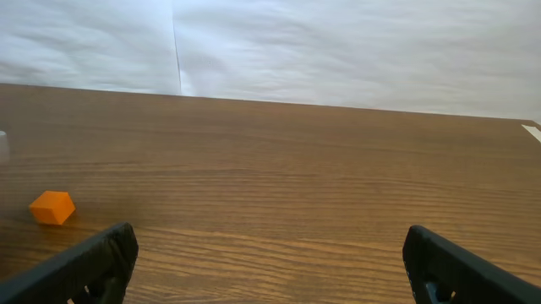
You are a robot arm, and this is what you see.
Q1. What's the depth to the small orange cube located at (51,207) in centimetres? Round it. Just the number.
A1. 30

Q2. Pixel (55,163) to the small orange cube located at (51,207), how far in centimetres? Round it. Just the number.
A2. 14

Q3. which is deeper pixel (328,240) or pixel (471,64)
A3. pixel (471,64)

